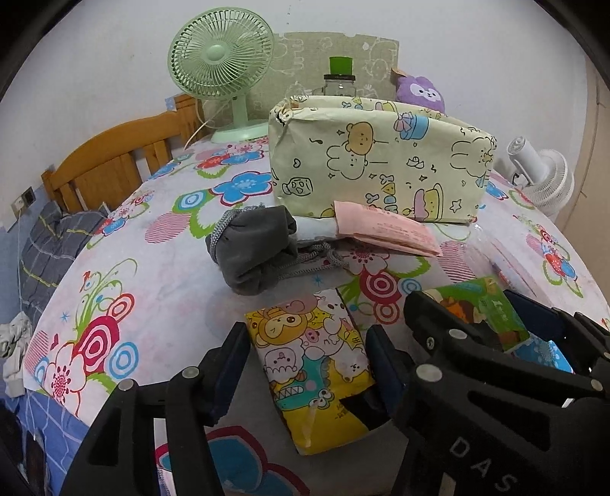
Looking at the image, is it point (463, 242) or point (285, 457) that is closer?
point (285, 457)

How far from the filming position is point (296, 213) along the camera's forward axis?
0.19 metres

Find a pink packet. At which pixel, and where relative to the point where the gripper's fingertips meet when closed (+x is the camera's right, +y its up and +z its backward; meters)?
(385, 229), offset (0.057, 0.062, -0.032)

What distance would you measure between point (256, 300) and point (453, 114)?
0.80 meters

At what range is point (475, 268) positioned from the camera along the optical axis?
0.519 ft

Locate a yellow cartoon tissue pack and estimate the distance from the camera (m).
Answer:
[311,366], 0.090 m

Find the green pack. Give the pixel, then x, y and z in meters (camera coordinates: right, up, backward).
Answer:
[480, 309], at (0.096, -0.024, -0.103)

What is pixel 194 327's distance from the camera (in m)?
0.13

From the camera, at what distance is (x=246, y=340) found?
0.10 meters

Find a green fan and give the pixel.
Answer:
(221, 65)

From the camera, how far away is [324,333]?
3.97 inches

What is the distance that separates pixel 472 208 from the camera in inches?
7.19

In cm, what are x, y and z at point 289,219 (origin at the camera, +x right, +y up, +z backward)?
(-1.1, 2.9, -14.4)

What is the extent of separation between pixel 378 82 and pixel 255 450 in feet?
2.47

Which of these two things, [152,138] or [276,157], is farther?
[152,138]

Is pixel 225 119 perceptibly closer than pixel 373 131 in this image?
No

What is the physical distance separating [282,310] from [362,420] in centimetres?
6.1

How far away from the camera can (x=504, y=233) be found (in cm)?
19.3

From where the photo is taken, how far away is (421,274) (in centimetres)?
15.7

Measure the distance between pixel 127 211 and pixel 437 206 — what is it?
1.239ft

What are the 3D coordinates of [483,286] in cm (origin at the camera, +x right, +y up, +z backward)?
(10.7, -1.2, -11.3)
